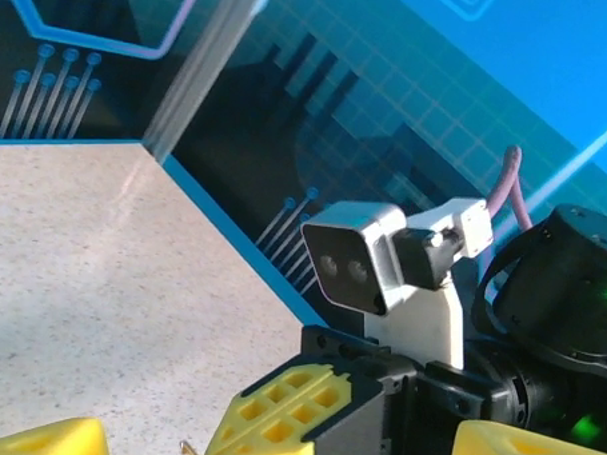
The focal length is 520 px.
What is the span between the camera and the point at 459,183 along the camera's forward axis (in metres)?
0.70

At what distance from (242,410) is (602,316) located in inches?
6.20

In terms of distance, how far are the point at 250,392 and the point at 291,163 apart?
62.2cm

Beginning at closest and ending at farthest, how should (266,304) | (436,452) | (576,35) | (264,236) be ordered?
(436,452) < (576,35) < (266,304) < (264,236)

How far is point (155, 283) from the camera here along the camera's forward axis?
0.63 metres

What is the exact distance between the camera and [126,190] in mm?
734

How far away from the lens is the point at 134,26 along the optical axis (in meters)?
0.70

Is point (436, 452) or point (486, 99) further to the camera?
point (486, 99)

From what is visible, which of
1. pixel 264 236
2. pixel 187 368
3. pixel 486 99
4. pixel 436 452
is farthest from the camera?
pixel 264 236

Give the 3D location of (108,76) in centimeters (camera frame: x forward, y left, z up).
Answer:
(73.0, 27.6, 21.3)

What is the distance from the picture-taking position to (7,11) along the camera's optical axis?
0.55 meters

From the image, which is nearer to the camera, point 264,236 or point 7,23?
point 7,23

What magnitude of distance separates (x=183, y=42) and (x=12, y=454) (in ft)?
2.62

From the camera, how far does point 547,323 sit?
0.24m

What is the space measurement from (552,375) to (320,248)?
5.31 inches

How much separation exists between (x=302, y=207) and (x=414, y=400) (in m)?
0.61

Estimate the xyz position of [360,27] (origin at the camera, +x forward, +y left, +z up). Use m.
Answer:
(0.733, -0.078, 0.274)

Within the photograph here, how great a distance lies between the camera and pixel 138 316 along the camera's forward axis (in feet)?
1.87

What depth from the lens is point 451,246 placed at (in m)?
0.20

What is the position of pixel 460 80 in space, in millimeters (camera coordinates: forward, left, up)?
(683, -199, 186)

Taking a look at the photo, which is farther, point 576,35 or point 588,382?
point 576,35

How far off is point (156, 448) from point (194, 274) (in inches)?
10.51

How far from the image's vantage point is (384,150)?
2.427 feet
